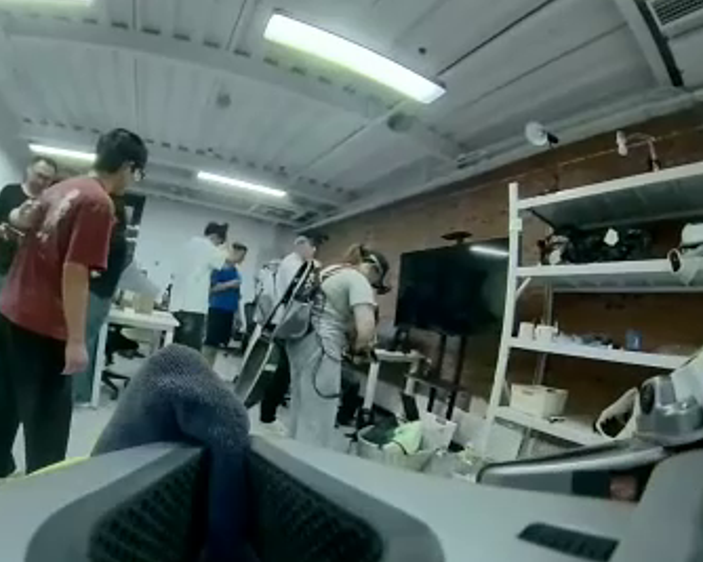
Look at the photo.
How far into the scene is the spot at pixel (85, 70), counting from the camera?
1.98 m
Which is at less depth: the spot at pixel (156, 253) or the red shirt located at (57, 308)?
The red shirt located at (57, 308)
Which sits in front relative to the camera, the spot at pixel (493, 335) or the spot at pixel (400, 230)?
The spot at pixel (493, 335)
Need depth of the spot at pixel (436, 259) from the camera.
3.18 m
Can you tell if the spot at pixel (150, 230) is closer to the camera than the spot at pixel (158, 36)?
No
